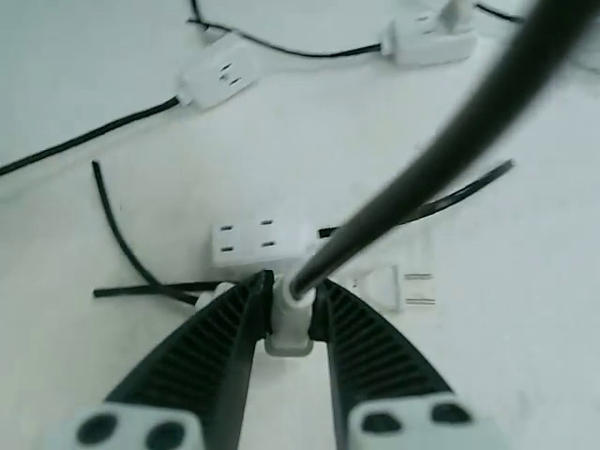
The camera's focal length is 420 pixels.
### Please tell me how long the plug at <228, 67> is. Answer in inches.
2.1 inches

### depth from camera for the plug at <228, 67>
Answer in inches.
10.0 inches

